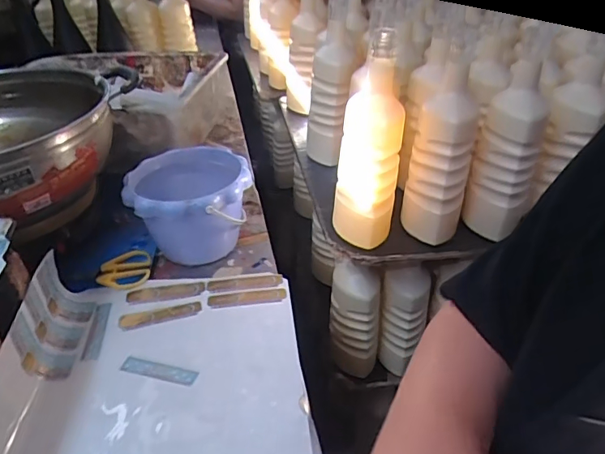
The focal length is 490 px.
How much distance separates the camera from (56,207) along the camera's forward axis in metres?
0.564

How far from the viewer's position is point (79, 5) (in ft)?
4.103

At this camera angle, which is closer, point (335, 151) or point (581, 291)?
point (581, 291)

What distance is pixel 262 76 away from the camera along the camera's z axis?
1259 mm

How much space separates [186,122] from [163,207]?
291mm

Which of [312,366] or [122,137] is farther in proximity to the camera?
[312,366]

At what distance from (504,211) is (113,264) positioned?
1.628ft

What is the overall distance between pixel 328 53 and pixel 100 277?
43.3 centimetres

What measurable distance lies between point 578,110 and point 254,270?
439 millimetres

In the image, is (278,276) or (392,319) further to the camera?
(392,319)

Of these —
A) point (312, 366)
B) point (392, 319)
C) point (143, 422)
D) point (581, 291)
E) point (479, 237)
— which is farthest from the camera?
point (312, 366)

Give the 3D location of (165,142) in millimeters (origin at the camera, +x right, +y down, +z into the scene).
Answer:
(-218, -135, 777)

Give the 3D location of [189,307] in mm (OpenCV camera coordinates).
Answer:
(-134, 95, 575)

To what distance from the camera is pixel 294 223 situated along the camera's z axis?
1233 millimetres

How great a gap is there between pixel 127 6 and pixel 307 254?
0.738 meters

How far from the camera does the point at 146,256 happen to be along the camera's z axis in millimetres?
623

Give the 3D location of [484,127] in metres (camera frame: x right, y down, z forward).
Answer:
(0.231, -0.126, 0.617)

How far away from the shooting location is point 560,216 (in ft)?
0.926

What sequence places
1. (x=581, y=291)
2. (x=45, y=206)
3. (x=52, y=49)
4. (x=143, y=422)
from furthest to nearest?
(x=52, y=49) → (x=45, y=206) → (x=143, y=422) → (x=581, y=291)

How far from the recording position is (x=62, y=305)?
57.1 cm

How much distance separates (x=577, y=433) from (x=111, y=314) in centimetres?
48.4

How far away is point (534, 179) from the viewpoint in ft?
2.010

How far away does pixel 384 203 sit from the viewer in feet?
1.913
